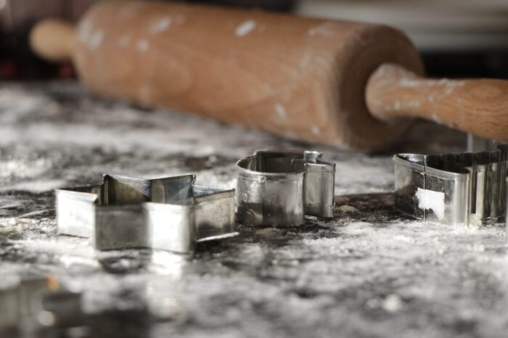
camera depth of the rolling pin handle @ (53,40) (millimetres): 921
the rolling pin handle @ (53,40) width across (millimetres): 33
length (the metal cookie cutter @ (146,212)) (millimetres): 69
the metal cookie cutter @ (146,212) depth estimate (millimetres): 443
